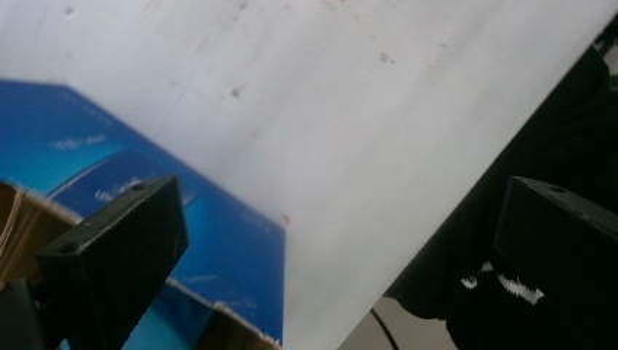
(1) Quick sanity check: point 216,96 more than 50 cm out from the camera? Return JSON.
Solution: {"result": false}
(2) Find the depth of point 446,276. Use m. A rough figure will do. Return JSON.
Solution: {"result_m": 0.44}
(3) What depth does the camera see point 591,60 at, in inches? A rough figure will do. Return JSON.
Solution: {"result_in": 16}
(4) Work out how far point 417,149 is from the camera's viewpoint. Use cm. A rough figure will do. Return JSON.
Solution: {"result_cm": 32}
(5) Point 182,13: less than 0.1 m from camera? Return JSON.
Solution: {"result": false}
